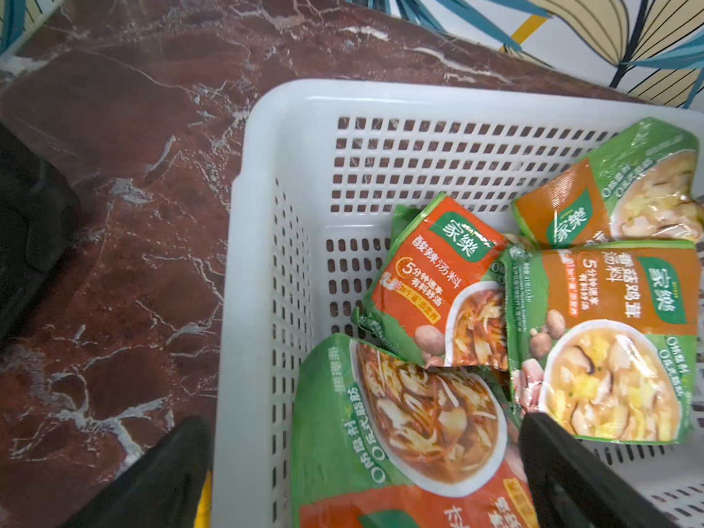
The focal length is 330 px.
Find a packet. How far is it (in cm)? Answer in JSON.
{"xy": [405, 454], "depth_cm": 15.0}
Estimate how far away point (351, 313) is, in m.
0.238
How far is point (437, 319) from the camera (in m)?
0.209
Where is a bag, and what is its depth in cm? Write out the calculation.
Position in the image: (603, 305)
Opposite edges: (508, 345), (696, 341)
Size in the image = sqrt((696 - 508)^2 + (345 - 341)^2) = 188 px
Actual size: about 13.5 cm
Depth = focal length * actual size / size in the image = 330 * 13.5 / 188 = 23.7 cm
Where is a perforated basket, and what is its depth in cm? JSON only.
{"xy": [353, 149], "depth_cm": 21.2}
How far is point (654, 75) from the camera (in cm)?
42.7
